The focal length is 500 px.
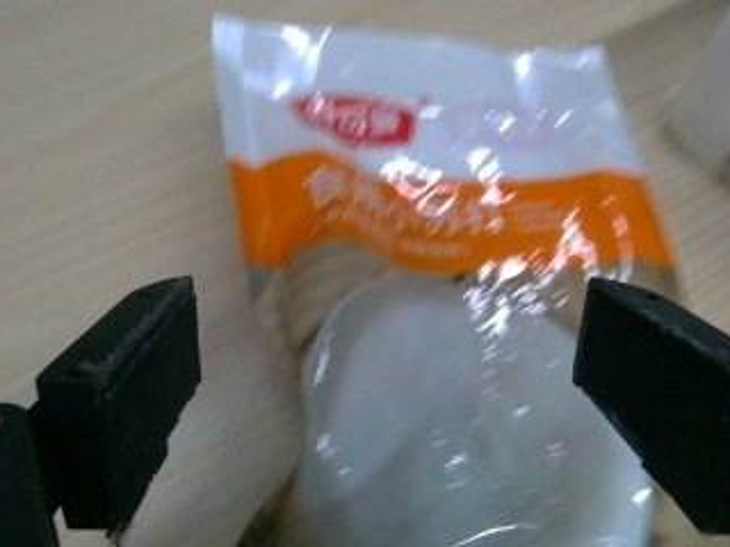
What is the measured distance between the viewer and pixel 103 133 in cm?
20.9

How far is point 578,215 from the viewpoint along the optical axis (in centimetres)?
16.7

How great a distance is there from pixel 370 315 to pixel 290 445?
5.2cm

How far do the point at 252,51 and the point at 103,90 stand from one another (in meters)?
0.095

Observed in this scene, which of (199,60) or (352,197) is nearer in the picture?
(352,197)

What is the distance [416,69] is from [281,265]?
10.4 centimetres

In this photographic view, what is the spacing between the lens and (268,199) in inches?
5.56

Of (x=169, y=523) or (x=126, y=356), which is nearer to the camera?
(x=126, y=356)

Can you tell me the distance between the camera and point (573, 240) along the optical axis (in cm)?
16.2

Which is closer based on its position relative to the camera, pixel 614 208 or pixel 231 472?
pixel 231 472

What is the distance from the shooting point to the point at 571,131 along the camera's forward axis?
0.185 m

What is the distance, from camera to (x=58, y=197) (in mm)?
190

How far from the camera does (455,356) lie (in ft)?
0.427

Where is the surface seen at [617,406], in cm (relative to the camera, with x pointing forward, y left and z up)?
(8.9, -4.4, -2.4)

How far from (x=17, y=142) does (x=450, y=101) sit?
0.596 feet

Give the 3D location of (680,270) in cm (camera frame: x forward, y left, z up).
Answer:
(18.5, -11.5, 0.1)

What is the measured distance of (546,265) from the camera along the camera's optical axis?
15.6cm
